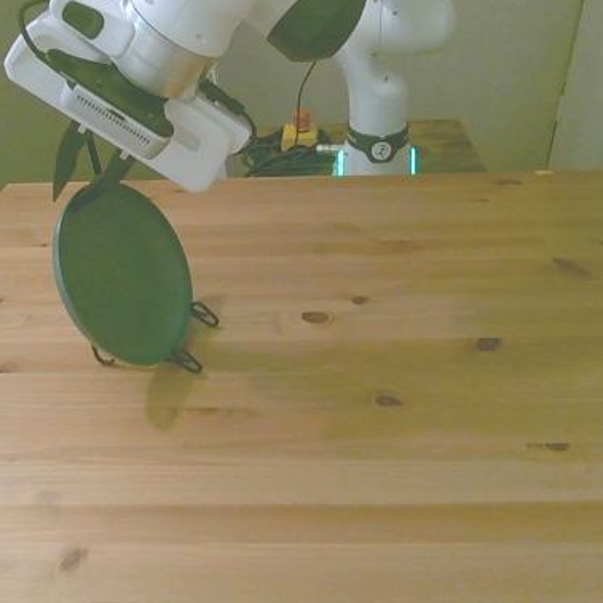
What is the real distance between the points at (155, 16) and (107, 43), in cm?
4.7
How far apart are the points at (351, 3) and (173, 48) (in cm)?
16.2
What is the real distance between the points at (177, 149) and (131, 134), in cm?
4.1
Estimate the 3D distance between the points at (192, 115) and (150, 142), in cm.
4.8
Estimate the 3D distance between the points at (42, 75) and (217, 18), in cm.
16.4
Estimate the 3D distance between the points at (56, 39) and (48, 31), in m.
0.009
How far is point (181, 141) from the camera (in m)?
0.542
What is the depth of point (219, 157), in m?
0.548
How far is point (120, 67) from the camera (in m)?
0.484
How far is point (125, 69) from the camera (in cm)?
48.4
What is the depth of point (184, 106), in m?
0.523
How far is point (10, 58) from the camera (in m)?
0.510
